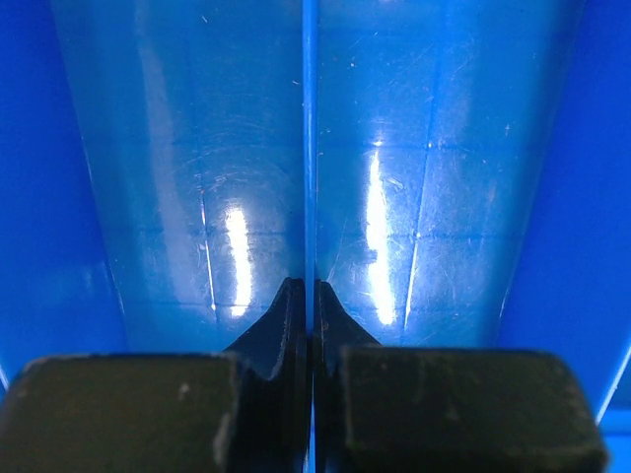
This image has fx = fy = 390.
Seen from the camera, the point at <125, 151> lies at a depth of 0.155 m.
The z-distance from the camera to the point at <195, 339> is 0.193 m.
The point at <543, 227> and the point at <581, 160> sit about 0.030 m from each other.
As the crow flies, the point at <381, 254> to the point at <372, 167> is 0.040 m.
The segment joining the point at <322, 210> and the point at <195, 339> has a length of 0.093 m.
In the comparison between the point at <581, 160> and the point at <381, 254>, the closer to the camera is the point at <581, 160>.
